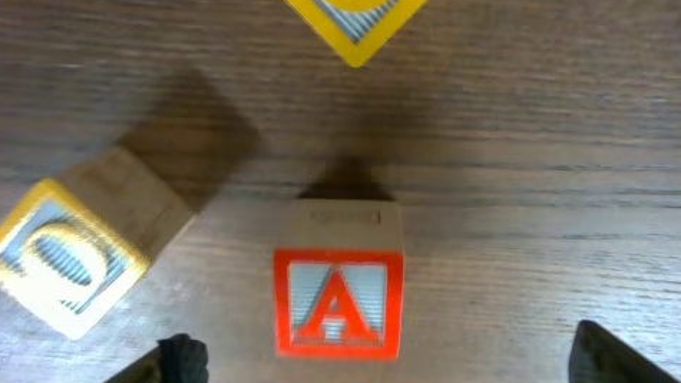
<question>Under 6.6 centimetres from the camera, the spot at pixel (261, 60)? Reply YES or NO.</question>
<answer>NO</answer>
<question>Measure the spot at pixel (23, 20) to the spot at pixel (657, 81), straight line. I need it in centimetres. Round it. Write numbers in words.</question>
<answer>sixteen centimetres</answer>
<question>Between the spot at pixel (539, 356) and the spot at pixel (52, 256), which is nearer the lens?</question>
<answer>the spot at pixel (52, 256)</answer>
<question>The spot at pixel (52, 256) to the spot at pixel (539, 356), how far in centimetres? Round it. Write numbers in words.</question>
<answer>fourteen centimetres</answer>
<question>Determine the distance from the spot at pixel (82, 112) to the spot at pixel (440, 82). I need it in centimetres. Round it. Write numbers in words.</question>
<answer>ten centimetres</answer>
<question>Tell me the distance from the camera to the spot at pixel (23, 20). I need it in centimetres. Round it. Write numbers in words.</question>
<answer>twelve centimetres</answer>
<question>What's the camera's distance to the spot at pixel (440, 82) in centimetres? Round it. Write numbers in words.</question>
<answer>twelve centimetres</answer>
